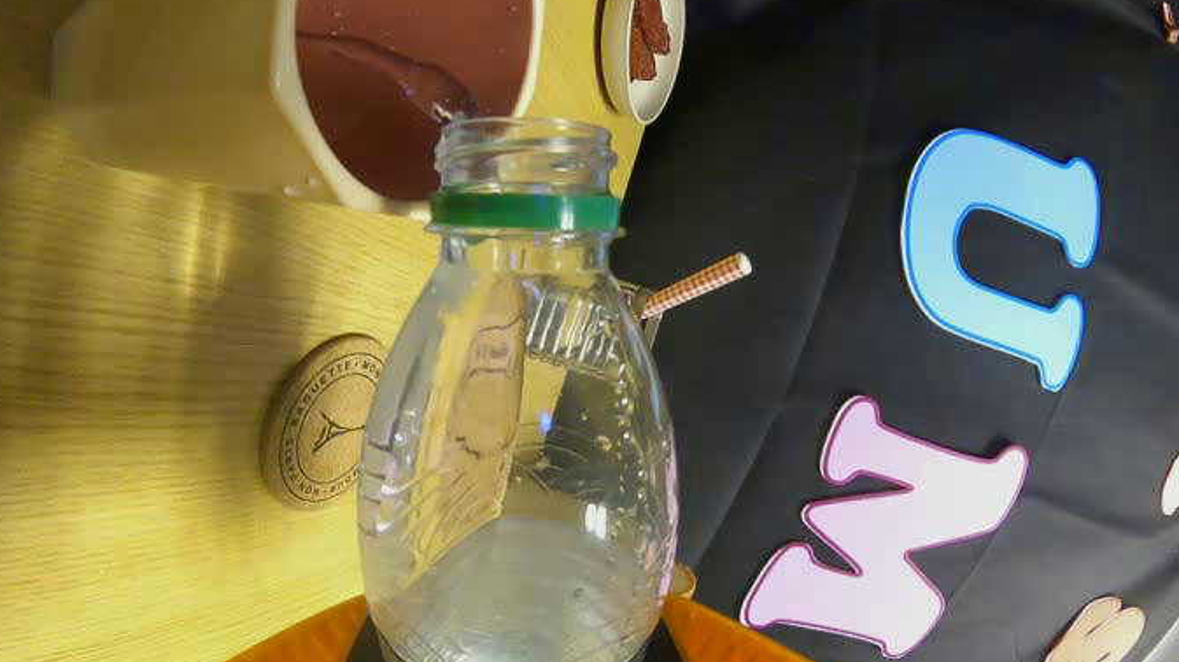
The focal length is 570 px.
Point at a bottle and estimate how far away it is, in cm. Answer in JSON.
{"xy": [517, 466], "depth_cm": 9.0}
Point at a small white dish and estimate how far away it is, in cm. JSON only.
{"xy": [650, 90], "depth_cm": 51.4}
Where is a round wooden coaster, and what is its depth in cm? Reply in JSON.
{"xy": [316, 419], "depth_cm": 22.6}
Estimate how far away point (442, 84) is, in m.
0.110
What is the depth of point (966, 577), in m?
0.510
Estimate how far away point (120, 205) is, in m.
0.133
